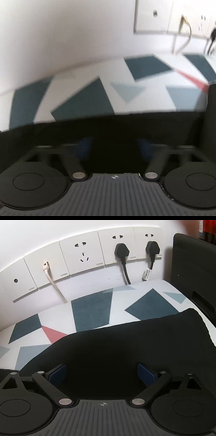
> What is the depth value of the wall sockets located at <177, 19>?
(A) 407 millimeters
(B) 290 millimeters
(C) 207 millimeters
C
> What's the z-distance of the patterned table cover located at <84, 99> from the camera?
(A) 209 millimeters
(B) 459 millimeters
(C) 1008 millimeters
A
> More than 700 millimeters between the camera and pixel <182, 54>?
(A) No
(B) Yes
A
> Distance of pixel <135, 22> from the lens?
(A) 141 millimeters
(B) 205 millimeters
B
